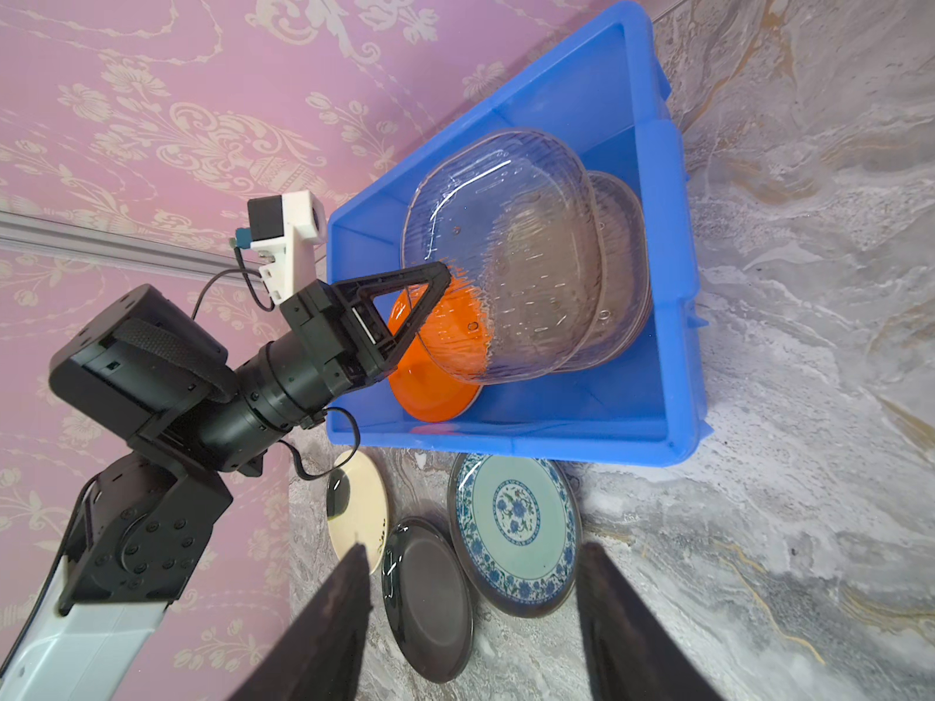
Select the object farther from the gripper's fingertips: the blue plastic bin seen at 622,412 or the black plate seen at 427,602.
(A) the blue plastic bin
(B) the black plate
(B)

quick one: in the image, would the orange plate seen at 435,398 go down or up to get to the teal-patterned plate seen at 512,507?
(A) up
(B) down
(B)

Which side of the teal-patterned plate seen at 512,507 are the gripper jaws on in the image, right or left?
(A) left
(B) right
(A)

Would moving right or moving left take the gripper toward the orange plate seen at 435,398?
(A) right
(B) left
(B)

